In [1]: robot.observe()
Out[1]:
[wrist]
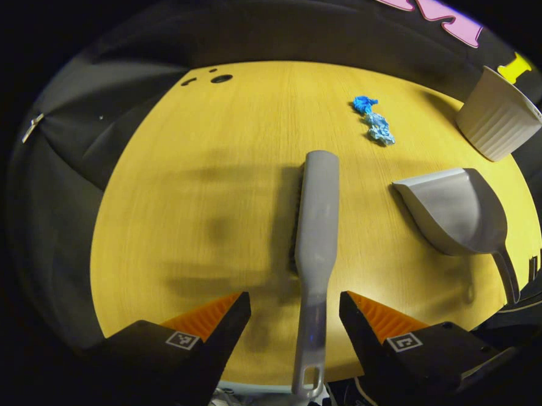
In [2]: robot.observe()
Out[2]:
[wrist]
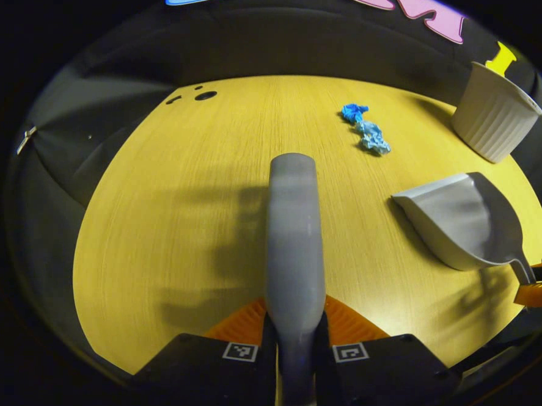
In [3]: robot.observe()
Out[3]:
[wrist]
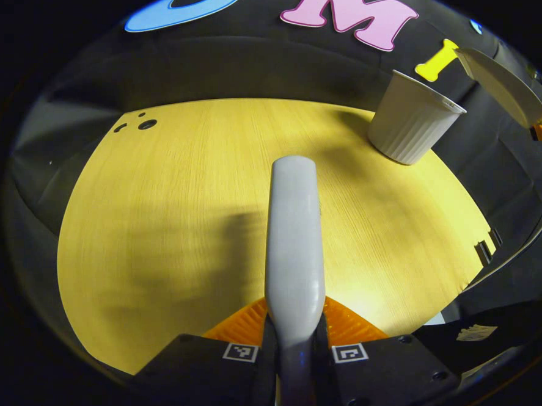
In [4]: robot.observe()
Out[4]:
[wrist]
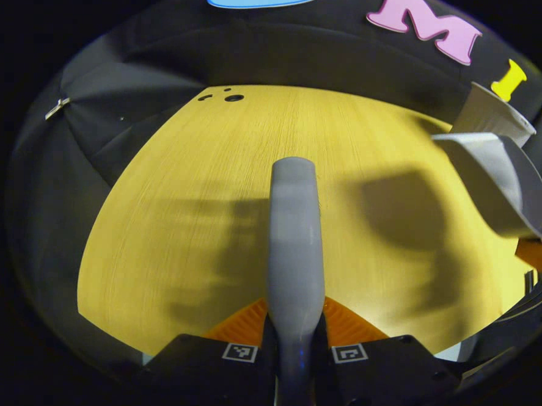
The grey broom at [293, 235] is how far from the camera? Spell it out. Eleven centimetres
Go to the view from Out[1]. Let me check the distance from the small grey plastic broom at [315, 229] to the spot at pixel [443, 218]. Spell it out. Twenty centimetres
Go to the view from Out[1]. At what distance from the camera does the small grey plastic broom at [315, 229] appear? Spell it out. Fifteen centimetres
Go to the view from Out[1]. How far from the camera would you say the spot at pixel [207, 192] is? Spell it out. Twenty-three centimetres
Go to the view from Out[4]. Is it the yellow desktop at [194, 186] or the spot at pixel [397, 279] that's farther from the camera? The yellow desktop at [194, 186]
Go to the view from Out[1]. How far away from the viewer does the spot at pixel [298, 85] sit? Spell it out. Thirty-four centimetres
